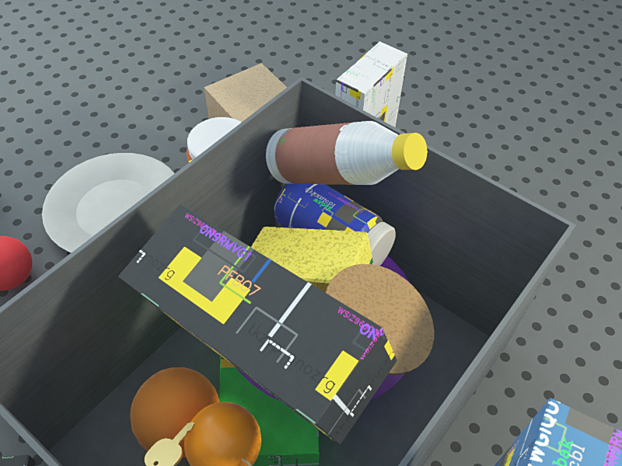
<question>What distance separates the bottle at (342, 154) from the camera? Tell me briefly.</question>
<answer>I'd estimate 53.2 cm.</answer>
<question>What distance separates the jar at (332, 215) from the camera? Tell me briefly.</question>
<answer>I'd estimate 61.5 cm.</answer>
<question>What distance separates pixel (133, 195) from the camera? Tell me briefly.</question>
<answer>I'd estimate 81.4 cm.</answer>
